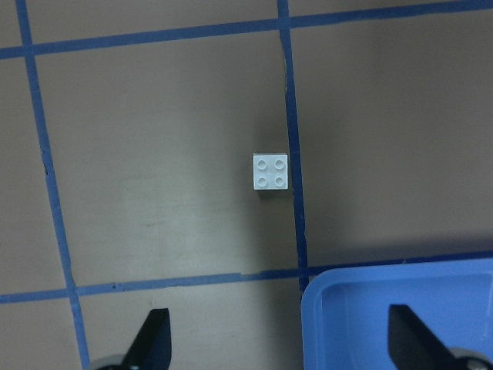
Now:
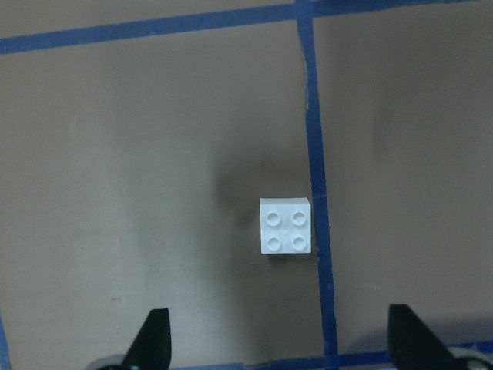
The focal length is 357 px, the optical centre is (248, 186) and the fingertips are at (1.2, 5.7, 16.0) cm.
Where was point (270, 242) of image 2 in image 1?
[259, 181]
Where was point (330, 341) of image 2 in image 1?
[302, 257]
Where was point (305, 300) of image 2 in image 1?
[284, 226]
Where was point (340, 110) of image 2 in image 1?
[309, 92]
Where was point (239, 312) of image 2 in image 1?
[238, 235]
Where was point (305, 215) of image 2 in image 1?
[283, 162]
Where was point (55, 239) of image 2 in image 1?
[108, 182]
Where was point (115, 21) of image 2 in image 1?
[154, 28]
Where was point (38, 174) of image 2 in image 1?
[96, 136]
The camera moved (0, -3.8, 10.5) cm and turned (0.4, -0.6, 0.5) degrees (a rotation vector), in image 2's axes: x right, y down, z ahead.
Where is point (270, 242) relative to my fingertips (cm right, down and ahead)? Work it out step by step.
Match in image 1: (259, 181)
Lens distortion: small
With the camera's turn undone = (259, 181) rotated by (-0.4, 0.6, -0.5) degrees = (263, 183)
Parallax in y = 183 − 242 = -59 px
Pixels from centre = 183 − 186 = -3 px
Depth = (focal length × move down − pixels from centre × move ahead) ÷ parallax = (357 × (-3.8) − (-3) × 10.5) ÷ (-59) = (-1356.6 − (-31.5)) ÷ (-59) = -1325.1 ÷ (-59) = 22.5 cm
Right of the camera = (x − centre x) × depth ÷ focal length = (270 − 248) × 22.5 ÷ 357 = 1.4 cm
Down from the camera = (y − centre y) × depth ÷ focal length = (242 − 186) × 22.5 ÷ 357 = 3.5 cm
From the fingertips = (right, down, depth) − fingertips = (1.4, 3.5, 22.5) − (1.2, 5.7, 16.0) = (0.2, -2.2, 6.5) cm
Is that point where the fingertips would close? no
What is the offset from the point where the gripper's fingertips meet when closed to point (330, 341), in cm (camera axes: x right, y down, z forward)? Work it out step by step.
Match in image 1: (302, 257)
Lens distortion: small
With the camera's turn undone = (302, 257) rotated by (-0.4, 0.6, -0.5) degrees = (307, 259)
Parallax in y = 259 − 341 = -82 px
Pixels from centre = 259 − 186 = 73 px
Depth = (focal length × move down − pixels from centre × move ahead) ÷ parallax = (357 × (-3.8) − 73 × 10.5) ÷ (-82) = (-1356.6 − 766.5) ÷ (-82) = -2123.1 ÷ (-82) = 25.9 cm
Right of the camera = (x − centre x) × depth ÷ focal length = (330 − 248) × 25.9 ÷ 357 = 5.9 cm
Down from the camera = (y − centre y) × depth ÷ focal length = (341 − 186) × 25.9 ÷ 357 = 11.2 cm
From the fingertips = (right, down, depth) − fingertips = (5.9, 11.2, 25.9) − (1.2, 5.7, 16.0) = (4.7, 5.5, 9.9) cm
Is that point where the fingertips would close? no
